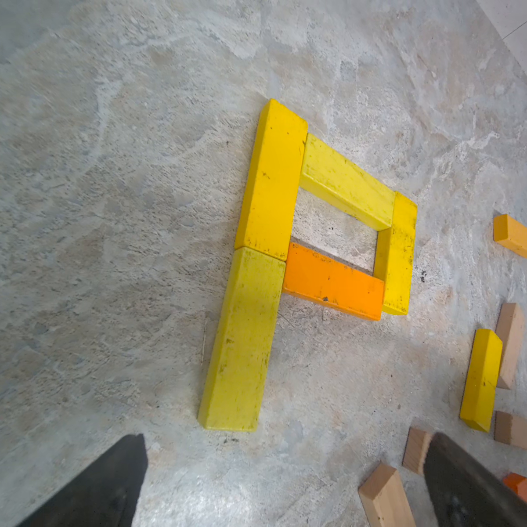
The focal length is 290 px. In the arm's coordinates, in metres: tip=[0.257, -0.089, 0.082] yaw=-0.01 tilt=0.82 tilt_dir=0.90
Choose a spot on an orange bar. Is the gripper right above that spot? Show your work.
Orange bar: at (333, 281)
Spot straight below the gripper: (219, 404)
Error right in the picture ≈ 0.073 m
Error up in the picture ≈ 0.061 m
Picture right, in the arm's axes = (cos(yaw), sin(yaw)) = (cos(-0.01), sin(-0.01)) = (1.000, -0.010)
Picture up, in the arm's axes = (-sin(yaw), cos(yaw)) = (0.010, 1.000)
Move = error right × picture right + error up × picture up = 0.073 × (1.000, -0.010) + 0.061 × (0.010, 1.000) = (0.074, 0.060) m
New position = tip + move = (0.257, -0.089) + (0.074, 0.060) = (0.331, -0.029) m
Distance to move = √(0.074² + 0.060²) = 0.095 m
Lined up (within 0.02 m)? 0.095 ≥ 0.02, so no
